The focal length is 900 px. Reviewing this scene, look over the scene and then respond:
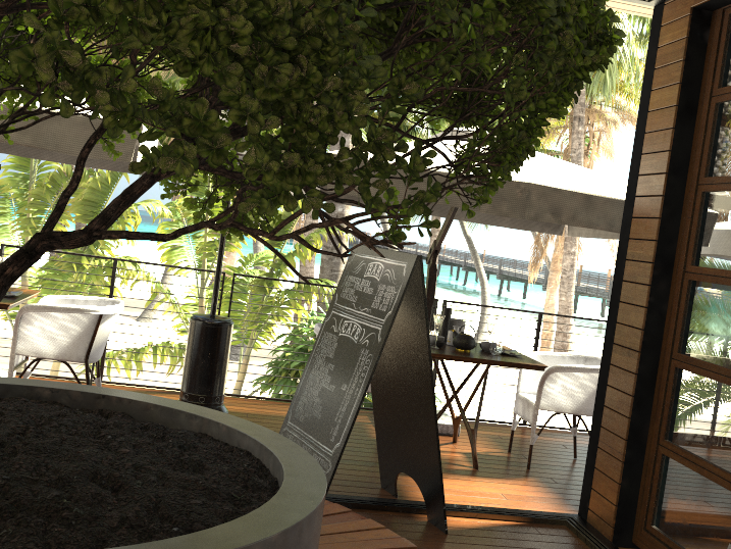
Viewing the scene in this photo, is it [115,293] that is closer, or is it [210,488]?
[210,488]

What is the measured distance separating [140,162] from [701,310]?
12.5 ft

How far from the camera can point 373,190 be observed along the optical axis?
505 cm

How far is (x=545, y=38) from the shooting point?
158 cm

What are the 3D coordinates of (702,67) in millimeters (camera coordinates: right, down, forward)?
(1750, -1070, 4641)

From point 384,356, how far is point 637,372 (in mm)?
1344

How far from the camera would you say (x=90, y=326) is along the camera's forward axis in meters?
5.67

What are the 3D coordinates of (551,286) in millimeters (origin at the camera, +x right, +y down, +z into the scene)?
(5782, 365, 28033)

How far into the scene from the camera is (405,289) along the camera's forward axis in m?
4.36

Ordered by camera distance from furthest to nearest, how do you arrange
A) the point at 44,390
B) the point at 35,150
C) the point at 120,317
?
the point at 120,317 → the point at 35,150 → the point at 44,390

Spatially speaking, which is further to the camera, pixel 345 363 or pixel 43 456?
pixel 345 363

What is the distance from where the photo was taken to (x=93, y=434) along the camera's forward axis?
2.44 metres

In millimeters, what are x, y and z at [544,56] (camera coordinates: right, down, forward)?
(300, -364, 1505)

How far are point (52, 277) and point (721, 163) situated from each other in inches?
385

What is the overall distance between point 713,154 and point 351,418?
2231mm

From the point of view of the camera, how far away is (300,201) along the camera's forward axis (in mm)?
11798

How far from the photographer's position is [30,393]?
2.86 metres

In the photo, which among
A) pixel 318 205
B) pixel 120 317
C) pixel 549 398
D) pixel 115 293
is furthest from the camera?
pixel 120 317

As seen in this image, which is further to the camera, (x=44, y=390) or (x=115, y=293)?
(x=115, y=293)

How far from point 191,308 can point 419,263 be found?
10.1m

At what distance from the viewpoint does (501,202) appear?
5.16m

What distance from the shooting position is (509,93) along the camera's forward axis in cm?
147

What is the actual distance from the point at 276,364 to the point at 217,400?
6010mm
